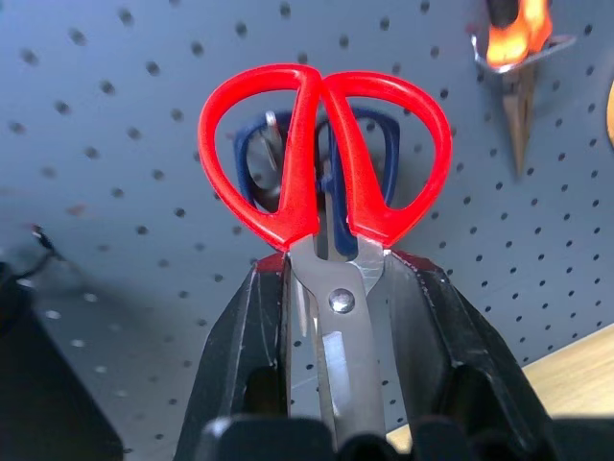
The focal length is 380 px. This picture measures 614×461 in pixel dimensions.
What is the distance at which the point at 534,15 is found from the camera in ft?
0.597

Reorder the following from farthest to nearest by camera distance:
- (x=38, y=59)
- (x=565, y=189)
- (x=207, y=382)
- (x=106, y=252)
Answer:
(x=565, y=189)
(x=106, y=252)
(x=38, y=59)
(x=207, y=382)

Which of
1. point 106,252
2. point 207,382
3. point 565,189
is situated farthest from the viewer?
point 565,189

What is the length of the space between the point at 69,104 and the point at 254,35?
0.099m

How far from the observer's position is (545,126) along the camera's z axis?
0.238 meters

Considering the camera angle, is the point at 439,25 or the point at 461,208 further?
the point at 461,208

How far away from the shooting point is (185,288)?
9.44 inches

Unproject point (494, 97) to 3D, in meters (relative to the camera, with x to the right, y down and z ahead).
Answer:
(0.111, -0.081, 0.223)

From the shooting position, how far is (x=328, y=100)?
122mm

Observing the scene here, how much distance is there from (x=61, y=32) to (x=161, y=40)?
0.044 meters

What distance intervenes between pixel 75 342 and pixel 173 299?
0.232ft

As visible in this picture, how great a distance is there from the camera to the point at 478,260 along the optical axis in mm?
275

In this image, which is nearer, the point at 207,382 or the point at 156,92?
the point at 207,382

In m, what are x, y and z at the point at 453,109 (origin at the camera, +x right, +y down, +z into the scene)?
(0.086, -0.073, 0.222)

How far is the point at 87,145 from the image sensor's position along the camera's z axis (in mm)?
196

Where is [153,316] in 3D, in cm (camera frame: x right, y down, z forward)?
(-9.9, 5.4, 24.5)

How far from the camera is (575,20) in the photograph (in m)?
0.214

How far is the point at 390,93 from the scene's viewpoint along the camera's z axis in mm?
132

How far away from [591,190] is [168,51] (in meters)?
0.286

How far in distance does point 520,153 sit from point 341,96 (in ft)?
0.559

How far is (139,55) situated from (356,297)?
168mm

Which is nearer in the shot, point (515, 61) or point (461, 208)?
point (515, 61)

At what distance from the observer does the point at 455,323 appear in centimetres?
7.1
